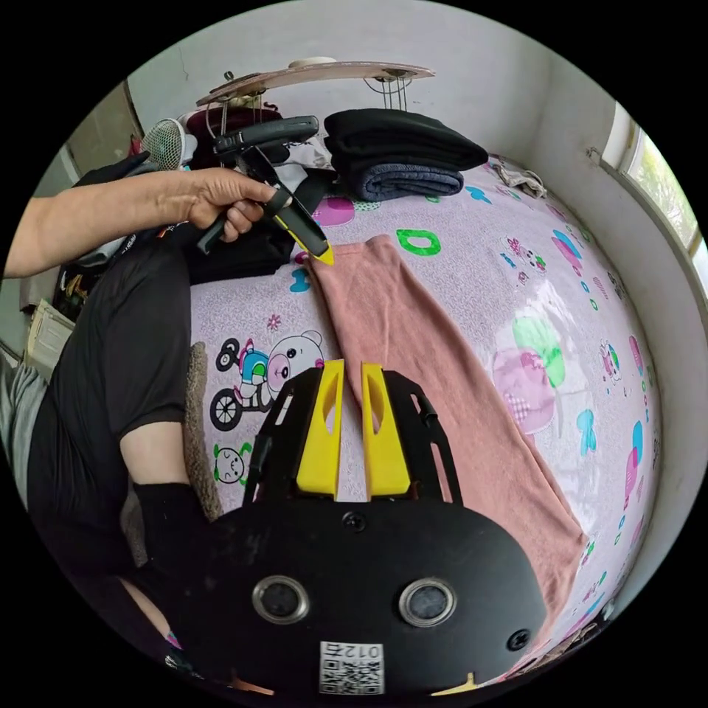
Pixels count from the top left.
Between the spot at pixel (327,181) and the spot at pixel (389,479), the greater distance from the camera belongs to the spot at pixel (327,181).
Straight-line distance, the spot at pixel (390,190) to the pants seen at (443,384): 18.2 inches.
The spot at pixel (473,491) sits 8.0 inches from the camera.
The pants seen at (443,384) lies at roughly 9.8 inches from the camera.
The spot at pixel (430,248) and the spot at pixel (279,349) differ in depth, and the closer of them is the spot at pixel (279,349).
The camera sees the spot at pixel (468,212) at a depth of 16.2 inches.
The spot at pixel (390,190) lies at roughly 15.5 inches from the camera.
